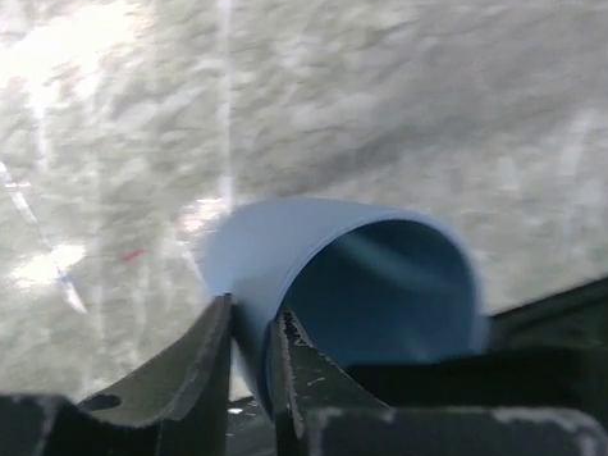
Report the depth value at the spot at x=496, y=135. (in cm) Use a full sentence. Looking through the camera, the spot at x=496, y=135 is about 31.3 centimeters away.
Quick check: how far is the spot at x=485, y=383 from the spot at x=204, y=352 in cm? Use a full sentence. The estimated distance from the spot at x=204, y=352 to the spot at x=485, y=383 is 9.4 centimeters.
How far is the spot at x=231, y=54 from where the picture was taken in cm? Use a full sentence. The distance between the camera and the spot at x=231, y=54 comes out to 27.9 centimeters.
Does the camera see the spot at x=204, y=352 from a shorter distance than the spot at x=443, y=40? (yes/no) yes
distance from camera to the spot at x=516, y=48 in cm? Use a full sentence. The spot at x=516, y=48 is at a depth of 29.8 centimeters.
Is the spot at x=508, y=286 farther from the camera than the spot at x=485, y=383, or is it the other way around? Use a full sentence. Comparing how far the spot at x=508, y=286 and the spot at x=485, y=383 are from the camera, the farther is the spot at x=508, y=286.
